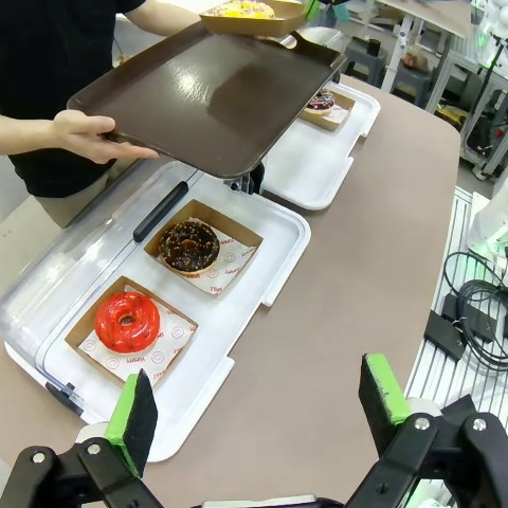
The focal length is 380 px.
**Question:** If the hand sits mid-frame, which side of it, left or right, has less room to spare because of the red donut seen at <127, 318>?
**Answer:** Left.

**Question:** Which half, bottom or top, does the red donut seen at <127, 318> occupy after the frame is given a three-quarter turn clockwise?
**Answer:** Bottom.

